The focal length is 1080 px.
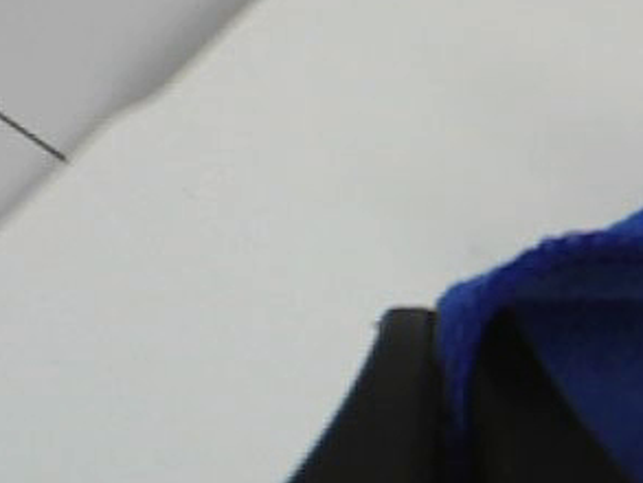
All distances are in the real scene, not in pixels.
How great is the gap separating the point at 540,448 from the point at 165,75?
891 mm

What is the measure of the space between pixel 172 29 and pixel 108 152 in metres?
0.118

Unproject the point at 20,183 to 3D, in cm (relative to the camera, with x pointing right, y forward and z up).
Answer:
(-24.8, 94.1, 5.1)

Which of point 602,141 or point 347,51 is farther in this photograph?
point 347,51

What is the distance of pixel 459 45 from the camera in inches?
29.93

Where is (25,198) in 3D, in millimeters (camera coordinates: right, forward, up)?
(-247, 952, 38)

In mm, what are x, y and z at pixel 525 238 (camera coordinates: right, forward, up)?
(121, 642, 1)

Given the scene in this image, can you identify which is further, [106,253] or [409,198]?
[106,253]

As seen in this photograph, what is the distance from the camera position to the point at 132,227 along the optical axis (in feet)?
2.859

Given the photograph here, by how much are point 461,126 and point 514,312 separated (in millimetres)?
613

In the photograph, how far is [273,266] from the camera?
75.6 cm

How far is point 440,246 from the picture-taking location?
67.7 centimetres

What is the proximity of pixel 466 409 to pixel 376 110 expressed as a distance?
688 mm

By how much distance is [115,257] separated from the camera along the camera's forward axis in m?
0.864

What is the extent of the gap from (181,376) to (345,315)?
5.10 inches

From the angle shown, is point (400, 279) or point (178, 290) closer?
point (400, 279)

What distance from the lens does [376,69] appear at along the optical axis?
0.801 meters

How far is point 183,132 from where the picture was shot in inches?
35.48

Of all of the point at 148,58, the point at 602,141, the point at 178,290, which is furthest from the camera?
the point at 148,58

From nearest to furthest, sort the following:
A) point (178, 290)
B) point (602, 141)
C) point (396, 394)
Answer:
point (396, 394)
point (602, 141)
point (178, 290)

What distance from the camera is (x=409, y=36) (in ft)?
2.624

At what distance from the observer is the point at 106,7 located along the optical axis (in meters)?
0.893

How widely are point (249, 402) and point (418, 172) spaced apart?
0.181 meters
